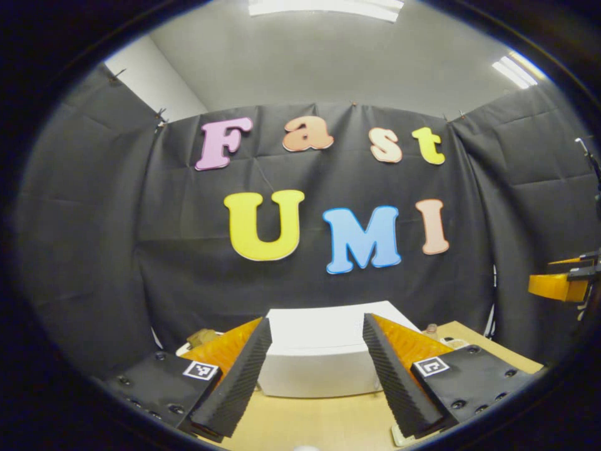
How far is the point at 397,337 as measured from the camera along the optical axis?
0.304 ft

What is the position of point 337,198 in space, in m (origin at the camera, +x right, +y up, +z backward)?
(0.170, 0.142, -0.895)

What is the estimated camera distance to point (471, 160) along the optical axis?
2.899 feet

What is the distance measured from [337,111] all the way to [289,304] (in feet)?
3.945

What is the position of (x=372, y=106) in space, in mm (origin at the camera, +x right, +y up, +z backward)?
(447, 875, -1018)

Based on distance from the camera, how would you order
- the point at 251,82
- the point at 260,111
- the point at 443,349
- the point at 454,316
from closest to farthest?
the point at 443,349, the point at 454,316, the point at 260,111, the point at 251,82

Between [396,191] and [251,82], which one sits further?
[251,82]

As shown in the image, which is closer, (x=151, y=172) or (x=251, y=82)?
(x=151, y=172)

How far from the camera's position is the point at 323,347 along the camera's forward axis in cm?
39.0

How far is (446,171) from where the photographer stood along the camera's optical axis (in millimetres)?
939

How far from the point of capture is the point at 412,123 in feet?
3.283

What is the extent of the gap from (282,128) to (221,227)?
673 mm

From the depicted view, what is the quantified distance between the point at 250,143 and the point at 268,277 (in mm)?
759

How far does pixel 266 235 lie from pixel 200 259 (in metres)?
0.316

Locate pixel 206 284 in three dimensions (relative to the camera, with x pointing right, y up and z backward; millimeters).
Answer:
(-407, -282, -762)

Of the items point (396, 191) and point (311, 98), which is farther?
point (311, 98)

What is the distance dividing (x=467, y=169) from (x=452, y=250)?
24.13 inches

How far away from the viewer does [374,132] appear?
3.174ft

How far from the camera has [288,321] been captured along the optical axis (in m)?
0.559

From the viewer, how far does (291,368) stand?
37.5 cm

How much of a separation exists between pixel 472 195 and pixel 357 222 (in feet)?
2.585

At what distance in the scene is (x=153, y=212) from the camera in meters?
0.774

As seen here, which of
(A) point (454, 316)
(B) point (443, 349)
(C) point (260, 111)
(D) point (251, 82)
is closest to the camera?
(B) point (443, 349)
